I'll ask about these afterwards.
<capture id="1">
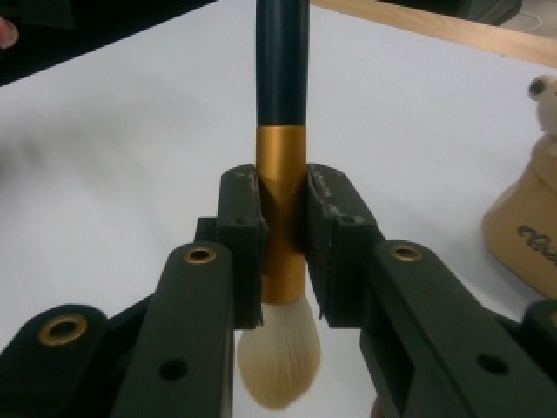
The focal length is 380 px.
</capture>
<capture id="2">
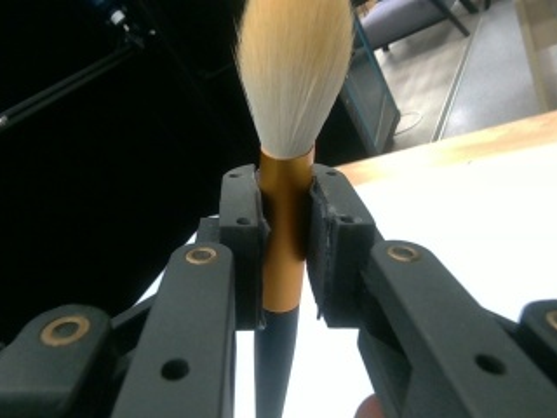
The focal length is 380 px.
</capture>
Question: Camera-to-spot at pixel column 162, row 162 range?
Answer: 1402 millimetres.

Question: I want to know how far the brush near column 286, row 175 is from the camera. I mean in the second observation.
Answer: The brush near column 286, row 175 sits about 97 millimetres away.

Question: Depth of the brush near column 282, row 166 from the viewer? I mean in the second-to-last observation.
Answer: Roughly 85 millimetres.

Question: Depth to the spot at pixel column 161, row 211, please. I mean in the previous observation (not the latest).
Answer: Maybe 267 millimetres.

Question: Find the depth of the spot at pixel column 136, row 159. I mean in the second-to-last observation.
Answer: Approximately 315 millimetres.

